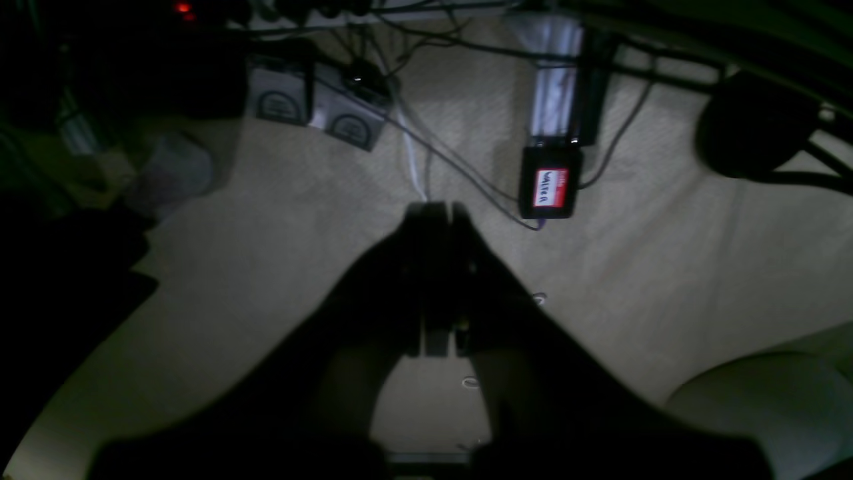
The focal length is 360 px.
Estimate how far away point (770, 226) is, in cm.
71.7
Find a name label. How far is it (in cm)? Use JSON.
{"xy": [550, 191], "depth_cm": 60.0}
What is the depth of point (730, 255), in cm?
76.3
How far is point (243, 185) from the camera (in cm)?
70.5
